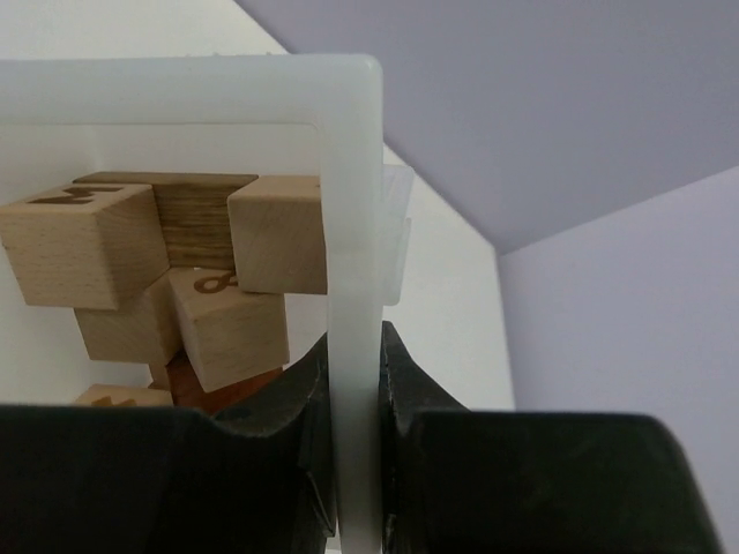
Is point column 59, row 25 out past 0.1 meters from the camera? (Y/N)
Y
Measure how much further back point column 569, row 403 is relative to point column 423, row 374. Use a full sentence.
The depth of point column 569, row 403 exceeds that of point column 423, row 374 by 0.494 meters.
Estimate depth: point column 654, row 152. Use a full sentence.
From where the picture was taken, point column 654, row 152 is about 0.547 meters away.
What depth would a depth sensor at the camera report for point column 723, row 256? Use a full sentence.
The depth at point column 723, row 256 is 0.540 meters.
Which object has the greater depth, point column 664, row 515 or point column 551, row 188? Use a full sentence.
Ranking point column 664, row 515 and point column 551, row 188 by depth, the farther comes out as point column 551, row 188.
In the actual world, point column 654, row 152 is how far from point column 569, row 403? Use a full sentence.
Measured point to point, point column 654, row 152 and point column 569, row 403 are 0.331 meters apart.
